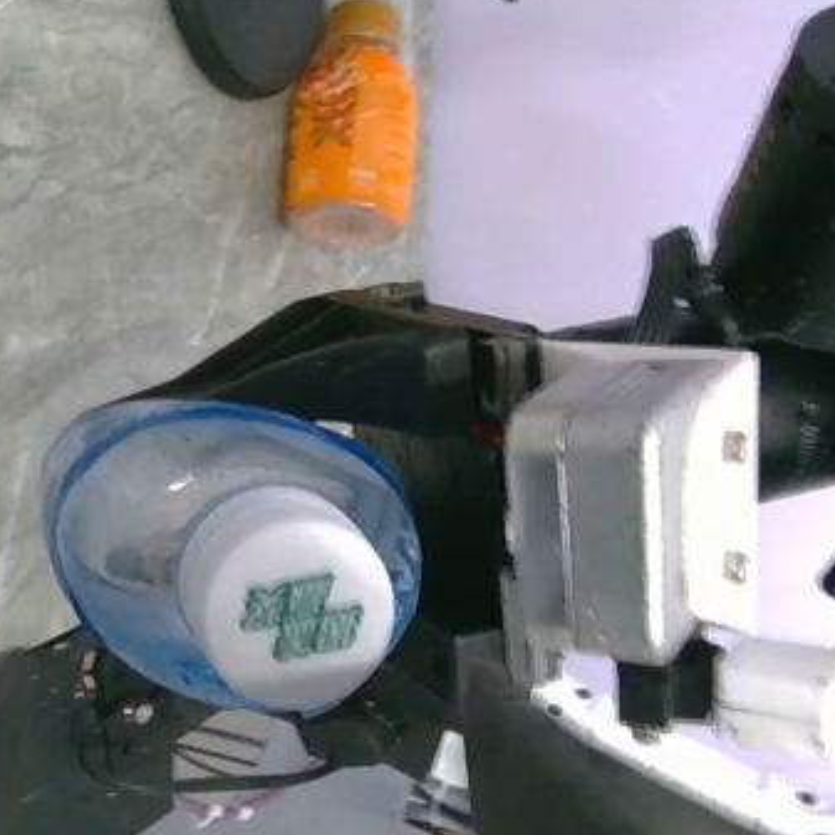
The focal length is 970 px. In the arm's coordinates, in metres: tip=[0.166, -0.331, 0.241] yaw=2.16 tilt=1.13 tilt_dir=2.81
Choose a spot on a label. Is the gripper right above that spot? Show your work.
Label: at (293, 608)
Spot straight below the gripper: (172, 642)
Offset right in the picture ≈ 0.000 m
Offset up in the picture ≈ 0.011 m
Picture right, in the arm's axes = (cos(yaw), sin(yaw)) = (cos(2.16), sin(2.16)) = (-0.556, 0.831)
Picture up, in the arm's axes = (-sin(yaw), cos(yaw)) = (-0.831, -0.556)
Move = offset right × picture right + offset up × picture up = 0.000 × (-0.556, 0.831) + 0.011 × (-0.831, -0.556) = (-0.009, -0.006) m
Goal = tip + move = (0.166, -0.331) + (-0.009, -0.006) = (0.157, -0.337) m
Length of the move = √((-0.009)² + (-0.006)²) = 0.011 m
Lined up (within 0.02 m)? 0.011 < 0.02, so yes
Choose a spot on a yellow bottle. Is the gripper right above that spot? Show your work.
Yellow bottle: at (353, 107)
Spot straight below the gripper: (172, 642)
Offset right in the picture ≈ 0.357 m
Offset up in the picture ≈ 0.129 m
Picture right, in the arm's axes = (cos(yaw), sin(yaw)) = (cos(2.16), sin(2.16)) = (-0.556, 0.831)
Picture up, in the arm's axes = (-sin(yaw), cos(yaw)) = (-0.831, -0.556)
Move = offset right × picture right + offset up × picture up = 0.357 × (-0.556, 0.831) + 0.129 × (-0.831, -0.556) = (-0.306, 0.225) m
Goal = tip + move = (0.166, -0.331) + (-0.306, 0.225) = (-0.140, -0.106) m
Length of the move = √((-0.306)² + 0.225²) = 0.380 m
Lined up (within 0.02 m)? 0.380 ≥ 0.02, so no
